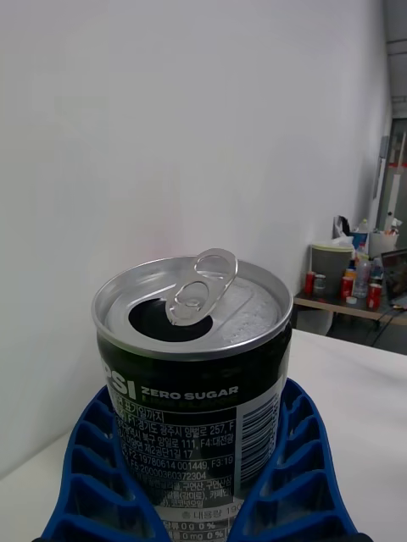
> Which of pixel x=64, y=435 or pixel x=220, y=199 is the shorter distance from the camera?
Pixel x=64, y=435
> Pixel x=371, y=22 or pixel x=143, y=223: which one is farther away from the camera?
Pixel x=371, y=22
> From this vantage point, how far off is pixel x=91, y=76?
45.0 centimeters
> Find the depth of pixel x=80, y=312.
50.2 centimeters
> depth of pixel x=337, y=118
184.4 centimeters
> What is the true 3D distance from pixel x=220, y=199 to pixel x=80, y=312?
46.5 centimeters
